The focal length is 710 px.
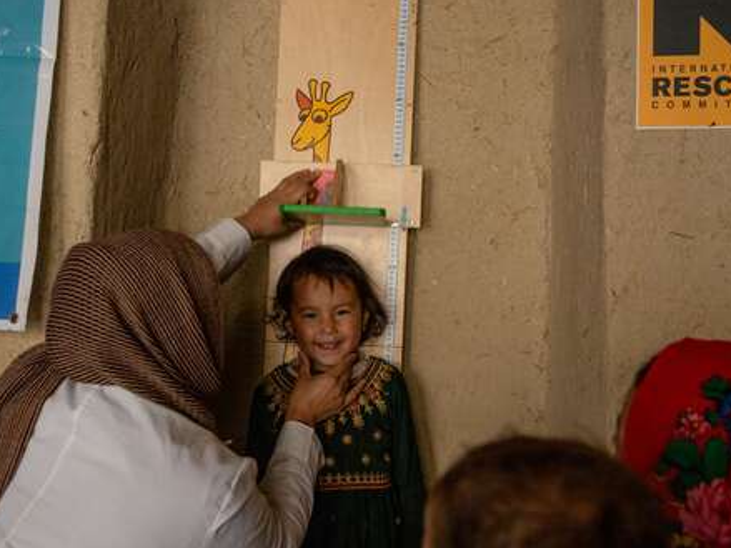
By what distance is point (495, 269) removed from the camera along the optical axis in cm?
200

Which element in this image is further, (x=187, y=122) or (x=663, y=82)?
(x=187, y=122)

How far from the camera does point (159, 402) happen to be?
3.99 ft

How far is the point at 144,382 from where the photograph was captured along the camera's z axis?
1193 mm

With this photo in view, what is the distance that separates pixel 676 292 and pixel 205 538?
40.1 inches

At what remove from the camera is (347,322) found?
1.78m

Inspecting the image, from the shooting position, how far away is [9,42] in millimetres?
1632

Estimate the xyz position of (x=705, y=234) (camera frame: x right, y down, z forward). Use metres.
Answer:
(0.67, -0.08, 1.48)

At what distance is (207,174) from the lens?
6.67ft

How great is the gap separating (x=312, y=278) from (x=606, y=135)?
2.45ft

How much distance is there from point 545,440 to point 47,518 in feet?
2.69

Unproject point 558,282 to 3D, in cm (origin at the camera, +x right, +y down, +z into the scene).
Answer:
(49, 2, 188)

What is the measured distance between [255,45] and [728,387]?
5.09 feet

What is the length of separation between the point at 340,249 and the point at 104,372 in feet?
2.78

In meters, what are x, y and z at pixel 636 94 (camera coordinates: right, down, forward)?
(0.55, -0.37, 1.51)

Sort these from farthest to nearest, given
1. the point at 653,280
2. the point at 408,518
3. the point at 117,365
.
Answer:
1. the point at 408,518
2. the point at 653,280
3. the point at 117,365

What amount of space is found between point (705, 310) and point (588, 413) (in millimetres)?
321

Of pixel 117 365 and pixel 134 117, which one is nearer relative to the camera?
pixel 117 365

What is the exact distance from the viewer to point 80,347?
1.18 m

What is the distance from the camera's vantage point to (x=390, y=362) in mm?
1873

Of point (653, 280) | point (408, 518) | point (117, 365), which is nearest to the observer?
point (117, 365)

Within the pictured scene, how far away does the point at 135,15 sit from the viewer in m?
1.84

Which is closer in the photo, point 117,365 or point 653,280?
point 117,365
